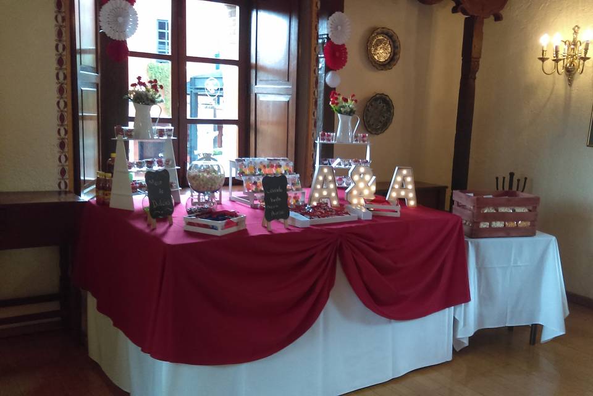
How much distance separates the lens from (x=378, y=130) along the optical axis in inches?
192

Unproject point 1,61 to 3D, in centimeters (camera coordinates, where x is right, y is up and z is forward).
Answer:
(-184, 85, 317)

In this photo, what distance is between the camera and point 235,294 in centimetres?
235

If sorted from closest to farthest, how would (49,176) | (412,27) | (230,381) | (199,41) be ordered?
1. (230,381)
2. (49,176)
3. (199,41)
4. (412,27)

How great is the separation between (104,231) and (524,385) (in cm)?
257

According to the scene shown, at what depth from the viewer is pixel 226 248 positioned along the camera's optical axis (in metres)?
2.35

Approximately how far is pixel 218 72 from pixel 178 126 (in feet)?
1.94

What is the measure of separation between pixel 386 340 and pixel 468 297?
0.61m

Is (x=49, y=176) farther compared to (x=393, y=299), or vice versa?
(x=49, y=176)

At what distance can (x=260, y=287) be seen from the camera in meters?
2.44

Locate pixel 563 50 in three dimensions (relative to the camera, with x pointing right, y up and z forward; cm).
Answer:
(223, 123, 423)

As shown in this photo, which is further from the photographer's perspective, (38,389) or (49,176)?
(49,176)

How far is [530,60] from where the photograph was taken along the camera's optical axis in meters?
4.57

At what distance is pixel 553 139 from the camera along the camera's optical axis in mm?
4434

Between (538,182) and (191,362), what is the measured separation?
12.0 feet

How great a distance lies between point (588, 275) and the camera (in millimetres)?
4270

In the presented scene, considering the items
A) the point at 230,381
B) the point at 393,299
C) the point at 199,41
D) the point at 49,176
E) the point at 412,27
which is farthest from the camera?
the point at 412,27

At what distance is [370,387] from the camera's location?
114 inches

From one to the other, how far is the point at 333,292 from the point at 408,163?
2.78 metres

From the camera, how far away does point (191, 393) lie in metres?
2.28

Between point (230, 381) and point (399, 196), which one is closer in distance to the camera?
point (230, 381)

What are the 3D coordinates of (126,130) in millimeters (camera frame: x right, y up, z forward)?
(-1004, 399, 2998)

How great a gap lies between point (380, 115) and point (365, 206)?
196 centimetres
